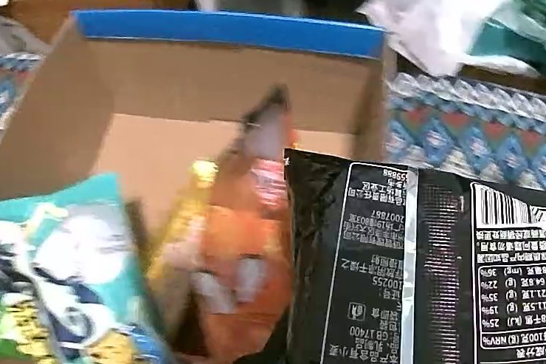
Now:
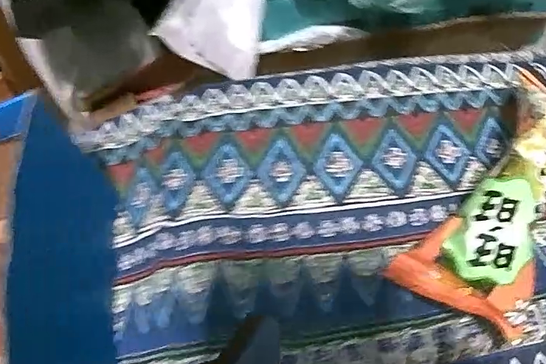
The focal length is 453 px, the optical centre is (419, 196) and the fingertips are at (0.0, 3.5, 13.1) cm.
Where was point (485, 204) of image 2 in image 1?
out of view
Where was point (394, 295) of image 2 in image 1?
out of view
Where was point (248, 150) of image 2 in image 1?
[490, 137]
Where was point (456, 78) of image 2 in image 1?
out of view
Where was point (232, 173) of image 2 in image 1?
[479, 149]
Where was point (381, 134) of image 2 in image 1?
out of view
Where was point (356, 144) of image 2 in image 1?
out of view
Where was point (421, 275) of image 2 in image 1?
out of view
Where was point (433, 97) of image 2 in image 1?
out of view
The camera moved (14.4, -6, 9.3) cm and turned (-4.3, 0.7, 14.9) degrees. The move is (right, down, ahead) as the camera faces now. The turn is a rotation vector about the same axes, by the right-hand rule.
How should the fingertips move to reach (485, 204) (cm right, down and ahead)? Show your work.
Match in image 1: out of view, so can't triangulate
Depth ≈ 23.8 cm
Right of the camera = (x − centre x) × depth / focal length = (485 − 419) × 23.8 / 453 = 3.5 cm
Down from the camera = (y − centre y) × depth / focal length = (204 − 196) × 23.8 / 453 = 0.4 cm
From the fingertips = (right, down, depth) − fingertips = (3.5, 0.4, 23.8) − (0.0, 3.5, 13.1) = (3.5, -3.1, 10.7) cm
Between the fingers? no
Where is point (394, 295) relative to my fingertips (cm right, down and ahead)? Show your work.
Match in image 1: out of view, so can't triangulate
Depth ≈ 25.8 cm
Right of the camera = (x − centre x) × depth / focal length = (394 − 419) × 25.8 / 453 = -1.4 cm
Down from the camera = (y − centre y) × depth / focal length = (295 − 196) × 25.8 / 453 = 5.6 cm
From the fingertips = (right, down, depth) − fingertips = (-1.4, 5.6, 25.8) − (0.0, 3.5, 13.1) = (-1.4, 2.1, 12.7) cm
Between the fingers? no
